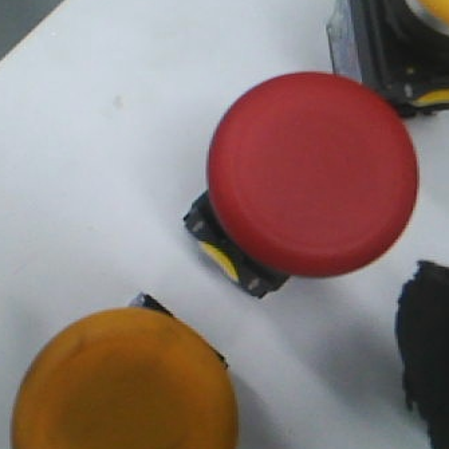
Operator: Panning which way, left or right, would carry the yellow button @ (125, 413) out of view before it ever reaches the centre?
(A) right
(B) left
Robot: (A) right
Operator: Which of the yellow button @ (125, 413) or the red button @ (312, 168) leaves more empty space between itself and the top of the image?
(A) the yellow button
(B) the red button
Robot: (A) the yellow button
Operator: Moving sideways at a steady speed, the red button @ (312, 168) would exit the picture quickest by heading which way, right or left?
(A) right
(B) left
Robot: (A) right
